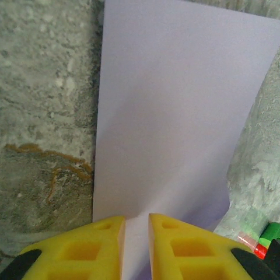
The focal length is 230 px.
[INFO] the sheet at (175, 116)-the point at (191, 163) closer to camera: the sheet at (175, 116)
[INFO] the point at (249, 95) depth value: 12.2 cm
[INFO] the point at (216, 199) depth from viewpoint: 15.5 cm
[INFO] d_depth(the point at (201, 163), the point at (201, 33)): 3.9 cm
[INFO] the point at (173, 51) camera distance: 7.2 cm
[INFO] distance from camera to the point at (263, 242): 34.8 cm
